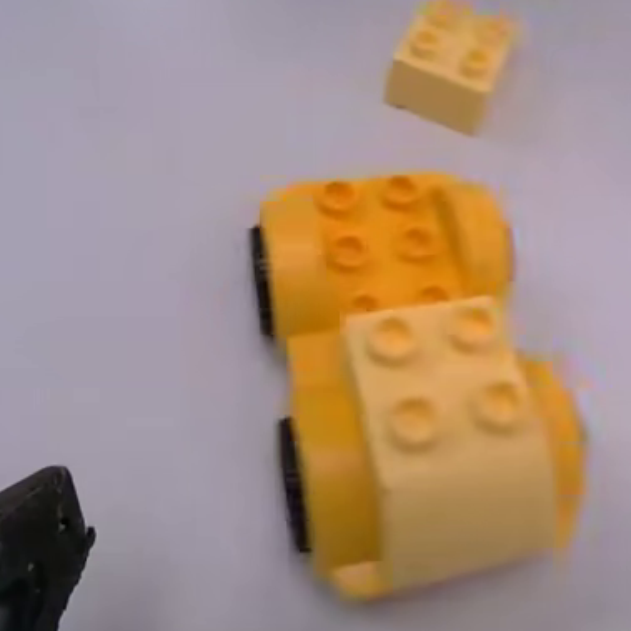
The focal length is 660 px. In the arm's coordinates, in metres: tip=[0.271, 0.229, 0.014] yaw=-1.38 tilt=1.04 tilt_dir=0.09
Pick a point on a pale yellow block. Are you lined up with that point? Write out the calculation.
Pale yellow block: at (452, 438)
Going straight down, the gripper lands at: (382, 528)
Offset right in the picture ≈ 0.012 m
Offset up in the picture ≈ 0.014 m
Picture right, in the arm's axes = (cos(yaw), sin(yaw)) = (cos(-1.38), sin(-1.38)) = (0.190, -0.982)
Picture up, in the arm's axes = (-sin(yaw), cos(yaw)) = (0.982, 0.190)
Move = offset right * picture right + offset up * picture up = 0.012 * (0.190, -0.982) + 0.014 * (0.982, 0.190) = (0.016, -0.009) m
Target = tip + move = (0.271, 0.229) + (0.016, -0.009) = (0.287, 0.220) m
Length of the move = sqrt(0.016^2 + (-0.009)^2) = 0.018 m
Lined up (within 0.02 m)? 0.018 < 0.02, so yes
